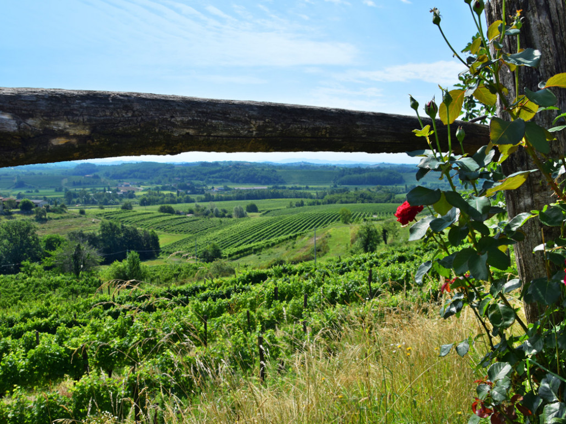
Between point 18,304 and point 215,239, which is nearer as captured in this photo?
point 18,304

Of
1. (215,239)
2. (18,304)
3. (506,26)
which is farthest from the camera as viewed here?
(215,239)

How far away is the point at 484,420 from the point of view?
3.96 ft

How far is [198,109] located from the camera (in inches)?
46.0

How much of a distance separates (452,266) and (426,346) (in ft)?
4.13

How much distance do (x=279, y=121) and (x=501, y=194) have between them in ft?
3.57

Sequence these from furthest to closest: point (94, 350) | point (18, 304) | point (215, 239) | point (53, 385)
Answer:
point (215, 239) → point (18, 304) → point (53, 385) → point (94, 350)

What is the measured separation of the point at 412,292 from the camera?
17.1 ft

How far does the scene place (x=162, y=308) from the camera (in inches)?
384

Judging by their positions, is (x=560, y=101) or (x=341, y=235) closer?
(x=560, y=101)

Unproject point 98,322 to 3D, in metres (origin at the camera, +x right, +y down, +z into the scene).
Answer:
(-4.80, 2.89, 9.23)

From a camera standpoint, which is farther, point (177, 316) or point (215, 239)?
point (215, 239)

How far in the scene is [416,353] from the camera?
1845mm

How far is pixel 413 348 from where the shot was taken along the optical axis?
1.85m

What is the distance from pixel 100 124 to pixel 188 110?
267 mm

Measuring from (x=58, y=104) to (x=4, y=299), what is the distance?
42.3 metres

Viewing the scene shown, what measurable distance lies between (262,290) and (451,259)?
10.4m

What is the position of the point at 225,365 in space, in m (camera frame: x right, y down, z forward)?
(-0.29, 0.76, 1.78)

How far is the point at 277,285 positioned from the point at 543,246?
1161 centimetres

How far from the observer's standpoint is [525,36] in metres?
1.26

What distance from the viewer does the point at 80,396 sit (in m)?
3.81

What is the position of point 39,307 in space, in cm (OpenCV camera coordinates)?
(-1195, 466, 1729)

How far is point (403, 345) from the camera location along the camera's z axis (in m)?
1.96
